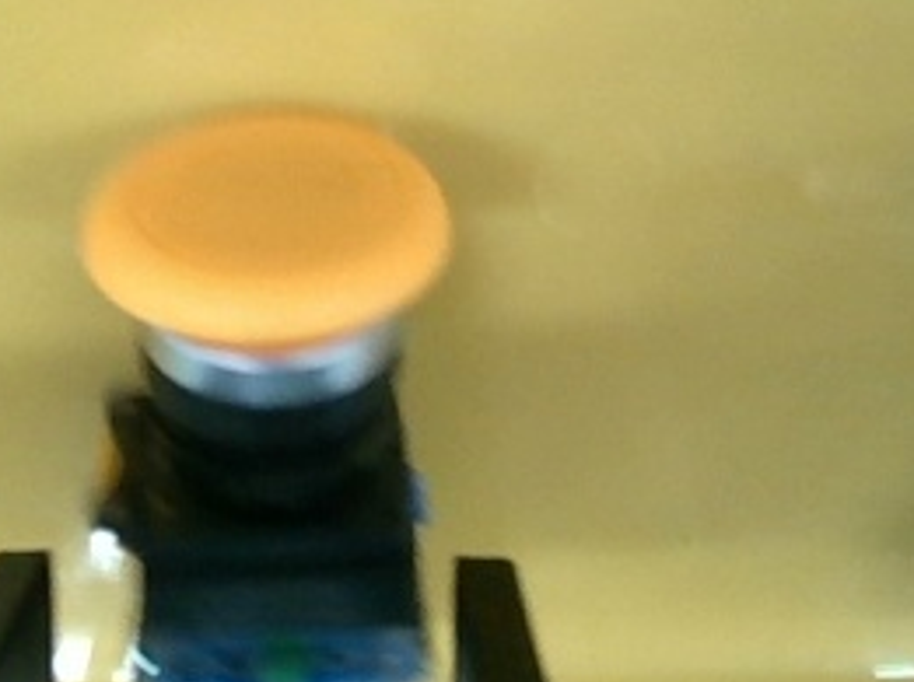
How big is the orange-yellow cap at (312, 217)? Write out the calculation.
Actual size ≈ 4.0 cm
Edge pixels: (92, 276), (437, 185)
Size in the image = sqrt((437 - 92)^2 + (276 - 185)^2) = 357 px
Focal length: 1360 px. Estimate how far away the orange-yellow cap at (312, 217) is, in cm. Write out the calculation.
Depth = focal length * actual size / size in the image = 1360 * 4.0 / 357 = 15.2 cm
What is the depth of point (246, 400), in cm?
15.0
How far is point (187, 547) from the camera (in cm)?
15.3
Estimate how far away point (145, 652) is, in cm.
15.4
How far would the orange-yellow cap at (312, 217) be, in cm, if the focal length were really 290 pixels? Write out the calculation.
Depth = focal length * actual size / size in the image = 290 * 4.0 / 357 = 3.2 cm
